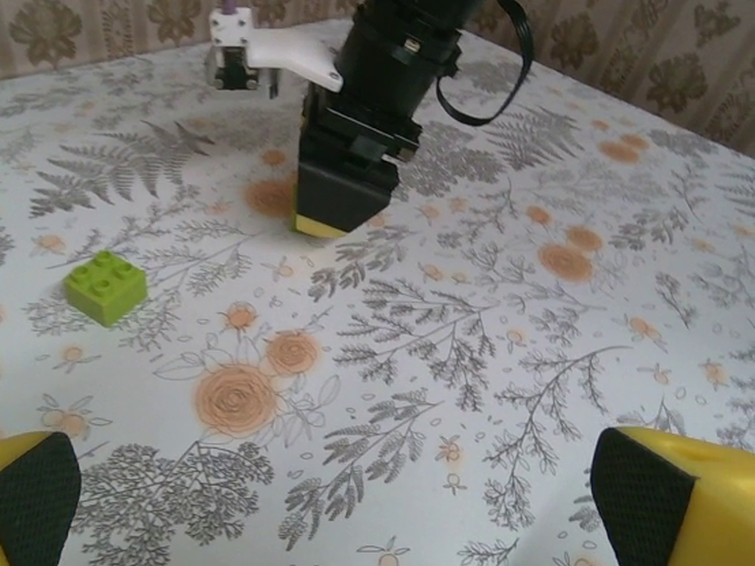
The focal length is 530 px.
> Quick check: width of the loose green brick? In centimeters, please. Reply in plain English.
Looks like 3.8 centimeters.
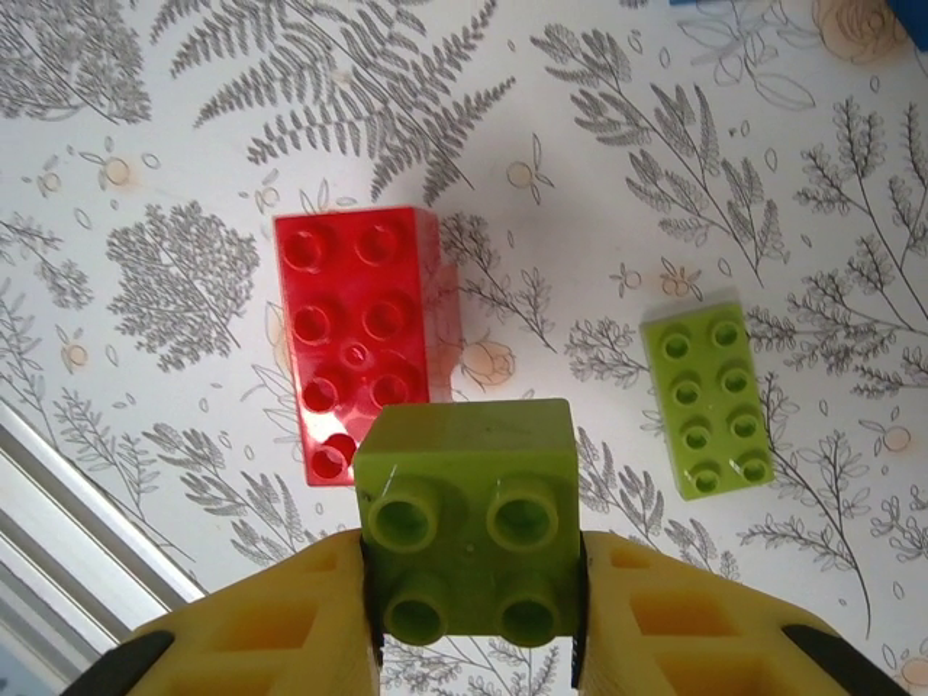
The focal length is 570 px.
> Quick check: width of the lime-green oblong brick located at (706,403)? In centimeters, please. Reply in plain English.
Looks like 3.2 centimeters.
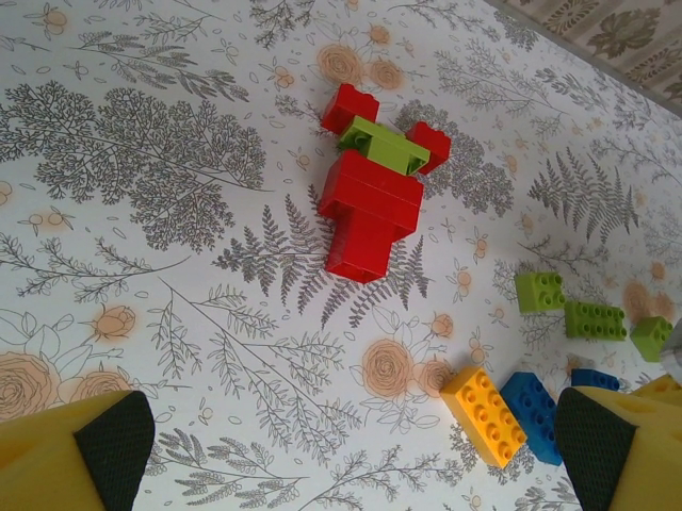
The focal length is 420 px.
> Quick check: width of the orange-yellow brick located at (485,415)? In centimeters, please. Reply in plain English.
Looks like 3.5 centimeters.
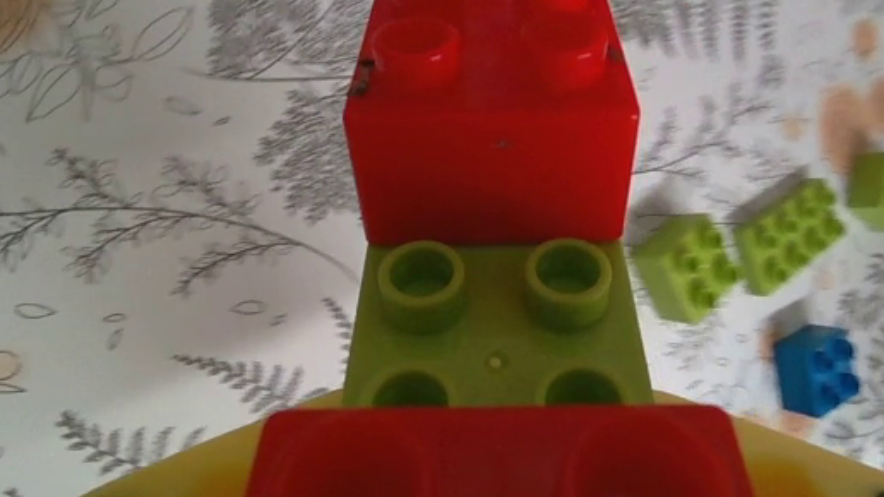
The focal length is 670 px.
> Quick check: width of the blue brick located at (818,367)? In centimeters, please. Reply in plain English.
Looks like 3.4 centimeters.
